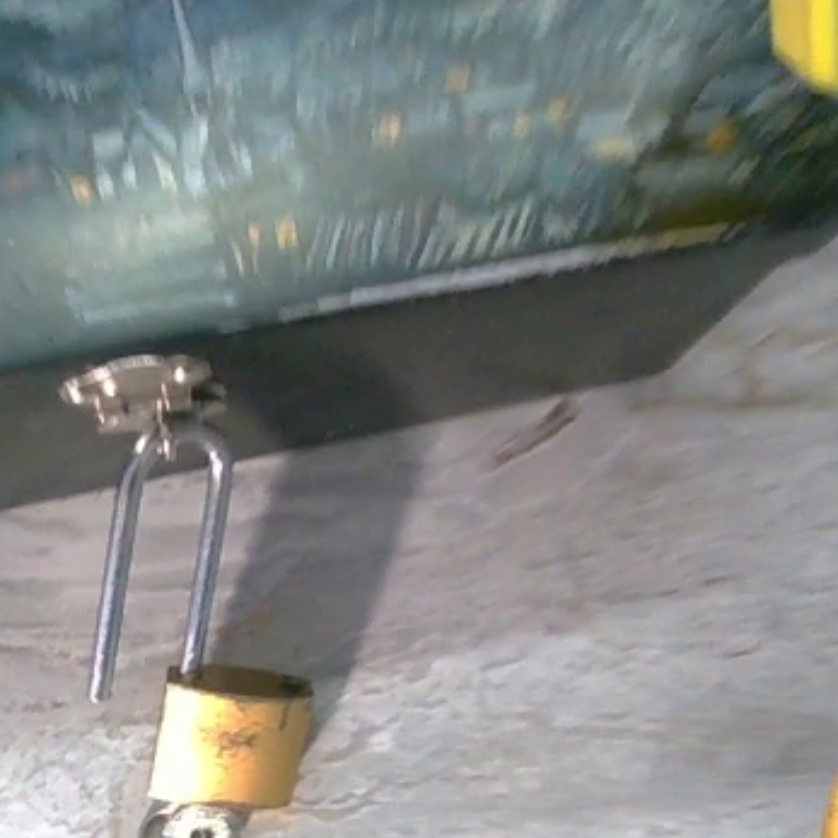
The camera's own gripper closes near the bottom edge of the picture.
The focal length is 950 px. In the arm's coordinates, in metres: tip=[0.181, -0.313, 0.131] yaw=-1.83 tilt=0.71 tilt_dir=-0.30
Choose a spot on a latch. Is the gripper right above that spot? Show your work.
Latch: pixel (143, 390)
Going straight down, the gripper lands at: (324, 763)
Offset right in the image ≈ -0.029 m
Offset up in the image ≈ 0.059 m
Image right, in the arm's axes = (cos(yaw), sin(yaw)) = (cos(-1.83), sin(-1.83)) = (-0.256, -0.967)
Image up, in the arm's axes = (-sin(yaw), cos(yaw)) = (0.967, -0.256)
Move = offset right · image right + offset up · image up = -0.029 · (-0.256, -0.967) + 0.059 · (0.967, -0.256) = (0.064, 0.013) m
New position = tip + move = (0.181, -0.313) + (0.064, 0.013) = (0.245, -0.300) m
Distance to move = √(0.064² + 0.013²) = 0.065 m
Lined up (within 0.02 m)? 0.065 ≥ 0.02, so no
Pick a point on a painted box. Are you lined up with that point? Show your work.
Painted box: pixel (269, 100)
Going straight down, the gripper lands at: (324, 763)
Offset right in the image ≈ -0.009 m
Offset up in the image ≈ 0.101 m
Image right, in the arm's axes = (cos(yaw), sin(yaw)) = (cos(-1.83), sin(-1.83)) = (-0.256, -0.967)
Image up, in the arm's axes = (-sin(yaw), cos(yaw)) = (0.967, -0.256)
Move = offset right · image right + offset up · image up = -0.009 · (-0.256, -0.967) + 0.101 · (0.967, -0.256) = (0.100, -0.017) m
New position = tip + move = (0.181, -0.313) + (0.100, -0.017) = (0.281, -0.330) m
Distance to move = √(0.100² + (-0.017)²) = 0.101 m
Lined up (within 0.02 m)? 0.101 ≥ 0.02, so no
